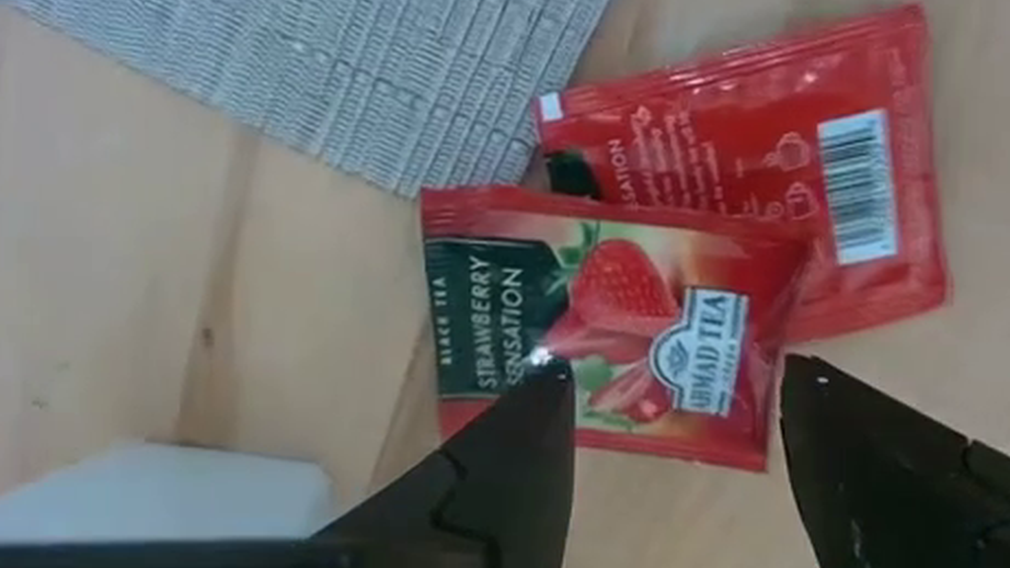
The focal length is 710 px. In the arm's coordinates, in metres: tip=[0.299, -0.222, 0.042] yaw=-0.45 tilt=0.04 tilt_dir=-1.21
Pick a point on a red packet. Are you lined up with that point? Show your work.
Red packet: at (647, 292)
Spot straight below the gripper: (654, 296)
Offset right in the picture ≈ -0.001 m
Offset up in the picture ≈ 0.000 m
Picture right, in the arm's axes = (cos(yaw), sin(yaw)) = (cos(-0.45), sin(-0.45)) = (0.900, -0.435)
Picture up, in the arm's axes = (-sin(yaw), cos(yaw)) = (0.435, 0.900)
Move = offset right * picture right + offset up * picture up = -0.001 * (0.900, -0.435) + 0.000 * (0.435, 0.900) = (-0.001, 0.000) m
Target = tip + move = (0.299, -0.222) + (-0.001, 0.000) = (0.298, -0.222) m
Length of the move = sqrt((-0.001)^2 + 0.000^2) = 0.001 m
Lined up (within 0.02 m)? 0.001 < 0.02, so yes
